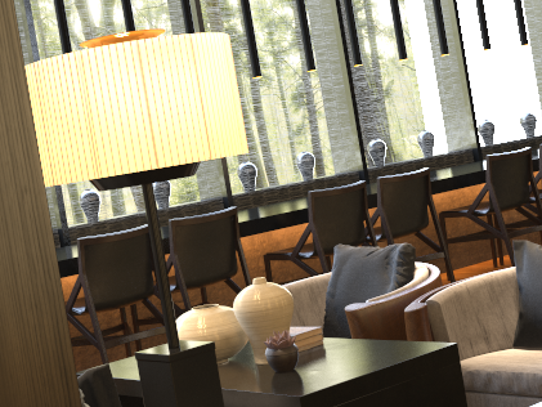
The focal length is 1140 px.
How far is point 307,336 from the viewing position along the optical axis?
335cm

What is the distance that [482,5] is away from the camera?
9050mm

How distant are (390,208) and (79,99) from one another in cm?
540

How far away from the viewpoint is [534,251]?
3.78 m

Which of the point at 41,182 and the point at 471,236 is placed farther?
the point at 471,236

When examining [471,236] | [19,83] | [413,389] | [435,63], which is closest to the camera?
[19,83]

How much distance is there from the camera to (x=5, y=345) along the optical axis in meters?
1.65

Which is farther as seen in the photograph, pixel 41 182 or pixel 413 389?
pixel 413 389

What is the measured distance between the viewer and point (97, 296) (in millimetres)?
5703

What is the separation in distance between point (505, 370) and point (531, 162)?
4.67m

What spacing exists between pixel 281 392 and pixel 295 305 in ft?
5.37

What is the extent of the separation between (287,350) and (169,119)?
1.34 metres

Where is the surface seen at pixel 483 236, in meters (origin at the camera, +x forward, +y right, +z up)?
(7.96, 1.43, -0.22)

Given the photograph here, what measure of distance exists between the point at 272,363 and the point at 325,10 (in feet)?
22.9

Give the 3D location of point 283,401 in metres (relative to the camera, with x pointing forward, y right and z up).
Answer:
(2.78, 0.03, -0.48)

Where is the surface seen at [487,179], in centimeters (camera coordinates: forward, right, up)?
(773, 141, 16)

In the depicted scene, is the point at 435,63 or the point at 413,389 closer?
the point at 413,389

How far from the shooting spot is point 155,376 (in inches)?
77.8

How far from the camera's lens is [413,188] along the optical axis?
23.6 ft

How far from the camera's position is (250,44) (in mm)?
7496

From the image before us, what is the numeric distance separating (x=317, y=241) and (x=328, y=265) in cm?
68

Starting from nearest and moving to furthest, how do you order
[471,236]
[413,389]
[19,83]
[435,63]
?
[19,83], [413,389], [471,236], [435,63]

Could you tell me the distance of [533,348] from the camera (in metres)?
3.76
